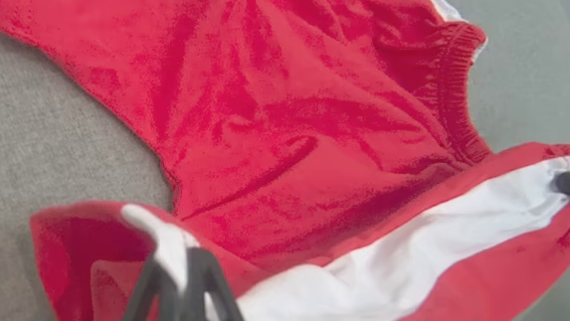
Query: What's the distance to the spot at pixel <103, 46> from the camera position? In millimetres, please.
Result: About 208 mm
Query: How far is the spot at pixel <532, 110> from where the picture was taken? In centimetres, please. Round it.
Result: About 49 cm
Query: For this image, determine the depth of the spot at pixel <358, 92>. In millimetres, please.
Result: About 279 mm
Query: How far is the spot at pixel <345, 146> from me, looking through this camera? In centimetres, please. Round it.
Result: About 27 cm
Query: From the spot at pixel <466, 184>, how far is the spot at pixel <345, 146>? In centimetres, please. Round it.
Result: About 6 cm
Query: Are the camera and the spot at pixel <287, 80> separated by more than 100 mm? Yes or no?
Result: Yes
